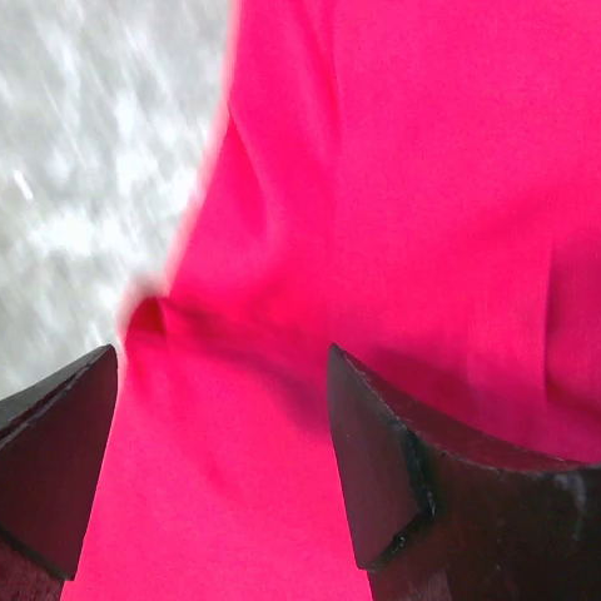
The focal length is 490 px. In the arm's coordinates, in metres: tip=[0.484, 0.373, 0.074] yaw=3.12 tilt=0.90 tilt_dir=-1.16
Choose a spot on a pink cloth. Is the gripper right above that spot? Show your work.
Pink cloth: pixel (415, 207)
Spot straight below the gripper: (270, 340)
Gap right in the picture ≈ 0.050 m
Gap up in the picture ≈ 0.047 m
Picture right, in the arm's axes = (cos(yaw), sin(yaw)) = (cos(3.12), sin(3.12)) = (-1.000, 0.022)
Picture up, in the arm's axes = (-sin(yaw), cos(yaw)) = (-0.022, -1.000)
Move = gap right · picture right + gap up · picture up = 0.050 · (-1.000, 0.022) + 0.047 · (-0.022, -1.000) = (-0.051, -0.046) m
Target = tip + move = (0.484, 0.373) + (-0.051, -0.046) = (0.433, 0.327) m
Length of the move = √((-0.051)² + (-0.046)²) = 0.069 m
Lined up (within 0.02 m)? 0.069 ≥ 0.02, so no
